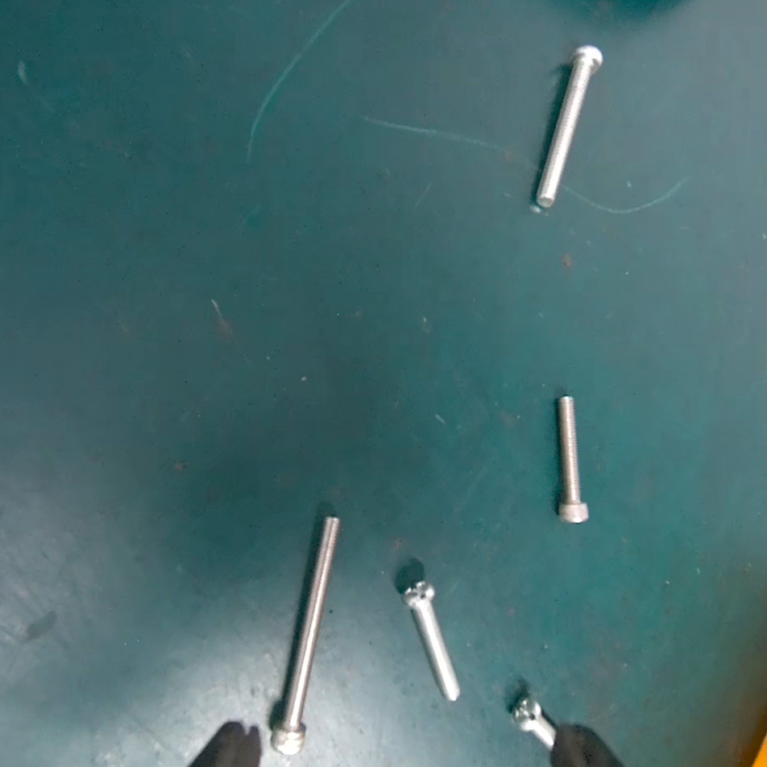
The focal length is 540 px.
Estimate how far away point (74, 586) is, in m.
0.118
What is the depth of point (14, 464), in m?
0.114
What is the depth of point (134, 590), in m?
0.123
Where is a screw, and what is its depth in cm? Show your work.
Pixel: (589, 58)
Edges: (537, 204), (591, 46)
Size in pixels = √((591 − 537)² + (204 − 46)²) = 167 px
Actual size ≈ 4.6 cm
Depth = focal length × actual size / size in pixels = 540 × 4.6 / 167 = 14.9 cm
